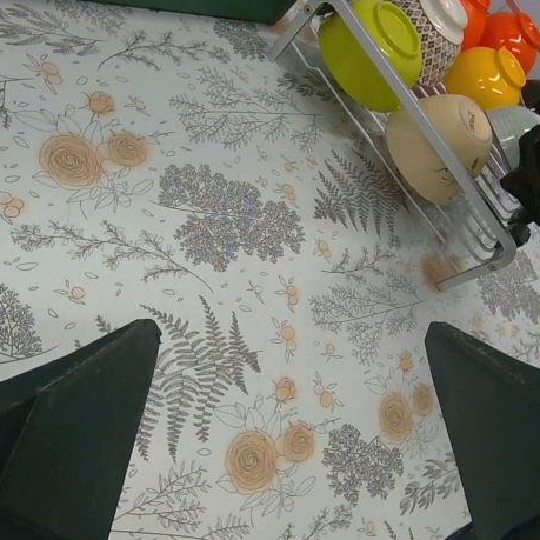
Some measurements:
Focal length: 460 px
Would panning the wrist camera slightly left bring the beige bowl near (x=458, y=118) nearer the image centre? no
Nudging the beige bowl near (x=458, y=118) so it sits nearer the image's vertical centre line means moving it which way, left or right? left
